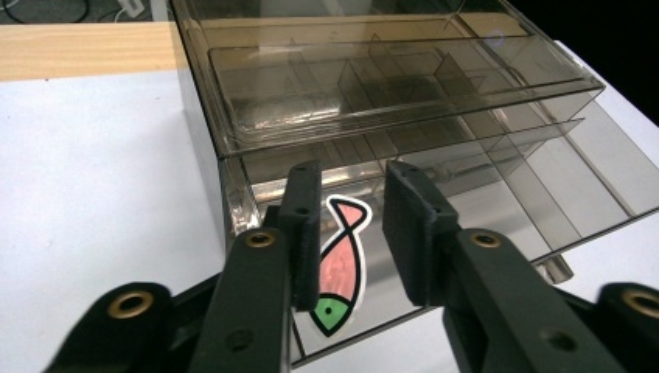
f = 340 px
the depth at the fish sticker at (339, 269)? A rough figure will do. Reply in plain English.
13 centimeters.

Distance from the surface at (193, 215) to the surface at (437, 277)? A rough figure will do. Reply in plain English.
~17 centimeters

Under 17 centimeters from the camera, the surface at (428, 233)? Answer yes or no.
yes

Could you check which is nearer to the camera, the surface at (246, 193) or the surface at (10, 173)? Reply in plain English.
The nearer one is the surface at (246, 193).

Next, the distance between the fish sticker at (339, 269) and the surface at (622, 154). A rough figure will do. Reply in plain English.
19 centimeters

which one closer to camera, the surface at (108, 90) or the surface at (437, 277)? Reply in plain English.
That would be the surface at (437, 277).

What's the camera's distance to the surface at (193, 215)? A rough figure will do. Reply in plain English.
The depth is 21 centimeters.

